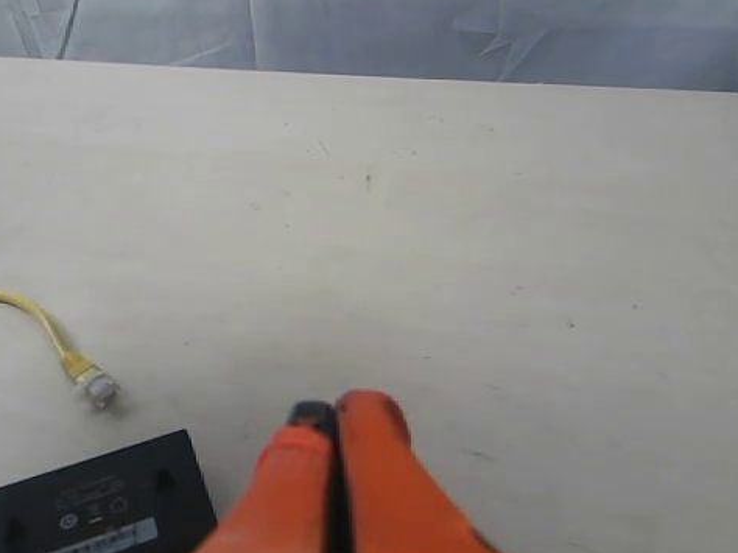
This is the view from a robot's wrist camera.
Prompt: Looking at this photo, is the plug @ (100,387) or the box @ (91,536) farther from where the picture was taken?
Response: The plug

Prompt: how far apart the plug @ (100,387) and the box @ (91,536)
Response: Approximately 0.097 m

Prompt: Range to the spot at pixel (335,545)?
Response: Approximately 0.107 m

Prompt: What's the straight distance from the spot at pixel (499,56) over to the spot at pixel (436,164)?
Response: Approximately 0.276 m

Prompt: For the spot at pixel (617,80) and the spot at pixel (444,432), which is farther from the camera?
Response: The spot at pixel (617,80)

